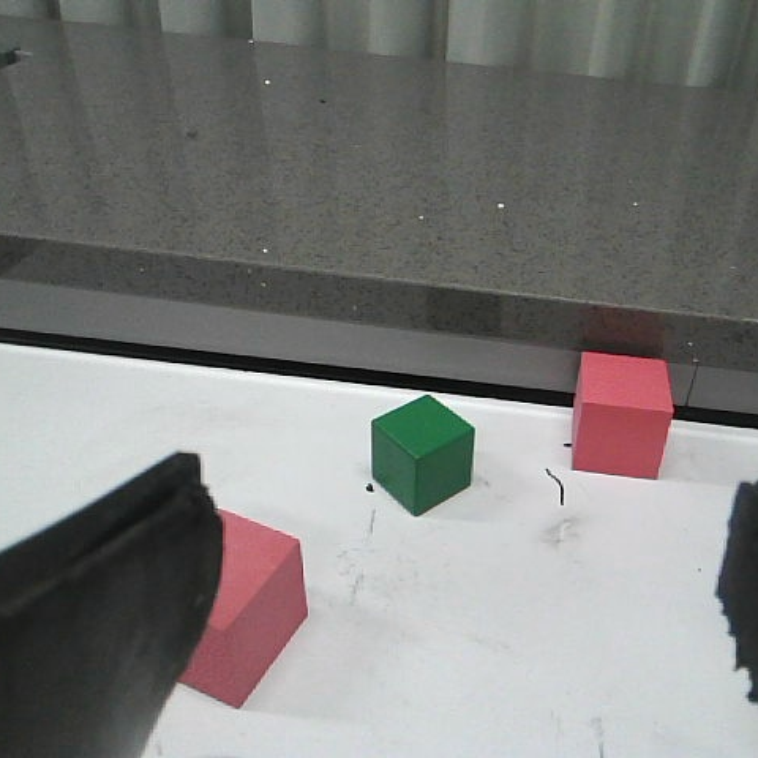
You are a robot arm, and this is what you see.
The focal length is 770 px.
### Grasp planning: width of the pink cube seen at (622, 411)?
6.4 centimeters.

